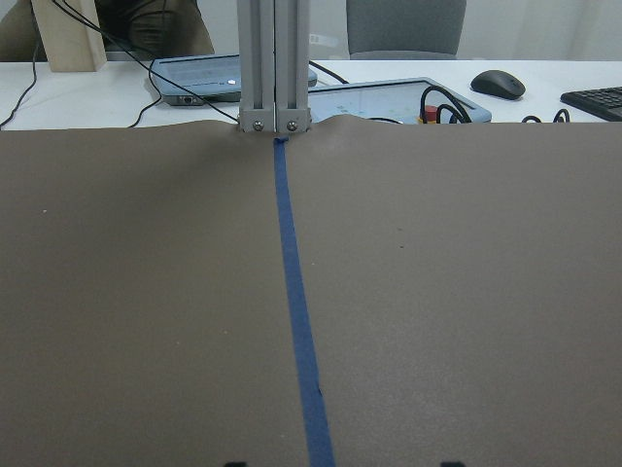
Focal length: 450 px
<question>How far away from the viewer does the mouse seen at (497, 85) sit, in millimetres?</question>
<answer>Looks like 826 millimetres.</answer>
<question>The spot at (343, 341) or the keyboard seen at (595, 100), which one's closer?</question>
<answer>The spot at (343, 341) is in front.</answer>
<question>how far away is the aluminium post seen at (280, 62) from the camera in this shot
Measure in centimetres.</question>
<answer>Approximately 40.3 centimetres.</answer>
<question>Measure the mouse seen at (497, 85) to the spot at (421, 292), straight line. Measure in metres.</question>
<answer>0.701 metres</answer>
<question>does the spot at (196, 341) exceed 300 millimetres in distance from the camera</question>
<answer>No.</answer>
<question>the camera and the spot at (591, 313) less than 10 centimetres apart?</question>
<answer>No.</answer>
